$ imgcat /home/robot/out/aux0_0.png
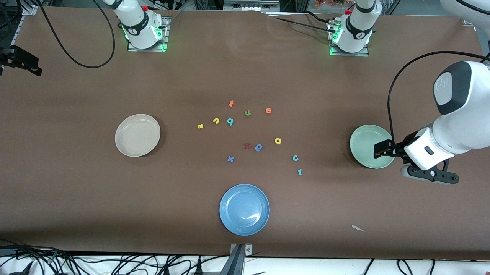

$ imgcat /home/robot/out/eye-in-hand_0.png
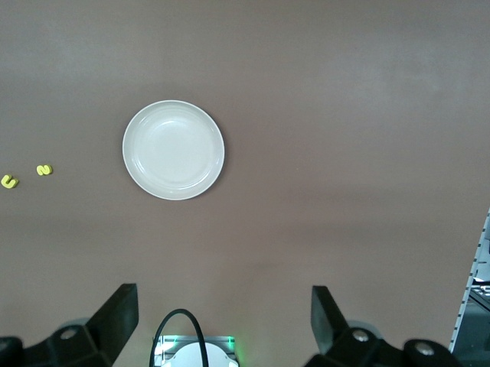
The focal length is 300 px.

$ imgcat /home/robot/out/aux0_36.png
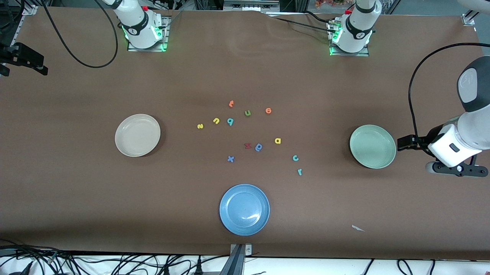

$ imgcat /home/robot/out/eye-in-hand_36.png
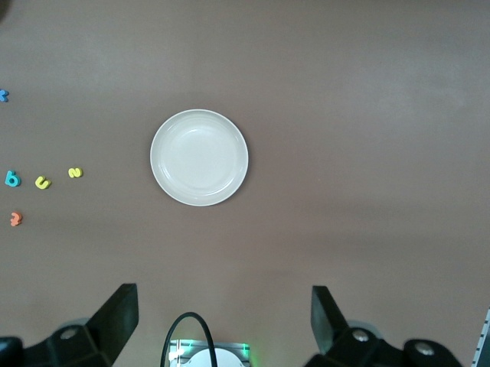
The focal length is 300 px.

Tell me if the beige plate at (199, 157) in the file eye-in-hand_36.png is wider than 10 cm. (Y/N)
Y
